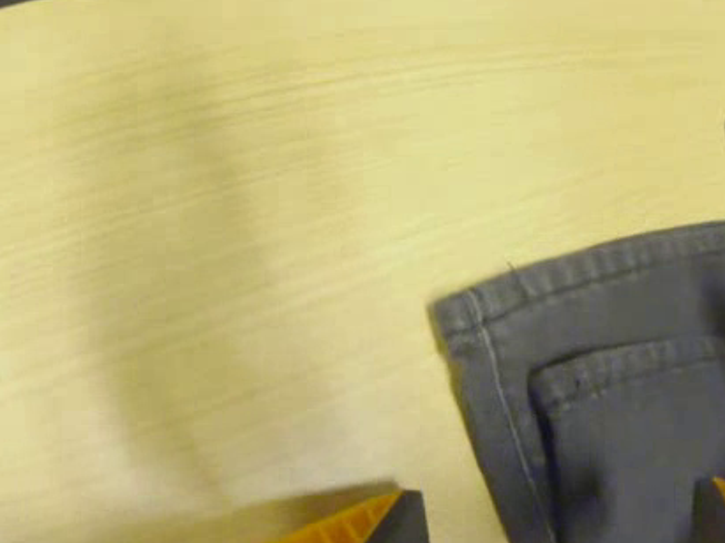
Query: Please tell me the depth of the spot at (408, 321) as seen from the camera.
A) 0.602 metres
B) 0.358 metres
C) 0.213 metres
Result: C)
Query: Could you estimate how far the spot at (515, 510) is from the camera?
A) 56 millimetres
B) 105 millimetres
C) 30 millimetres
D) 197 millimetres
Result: D)
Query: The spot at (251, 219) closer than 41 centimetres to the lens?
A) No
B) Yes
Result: B)
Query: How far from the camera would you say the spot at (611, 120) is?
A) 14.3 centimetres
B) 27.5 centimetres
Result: B)
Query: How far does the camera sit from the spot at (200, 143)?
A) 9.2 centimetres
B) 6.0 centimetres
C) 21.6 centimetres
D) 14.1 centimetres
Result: C)
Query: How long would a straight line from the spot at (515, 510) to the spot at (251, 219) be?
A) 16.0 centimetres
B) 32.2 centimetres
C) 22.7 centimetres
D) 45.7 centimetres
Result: A)
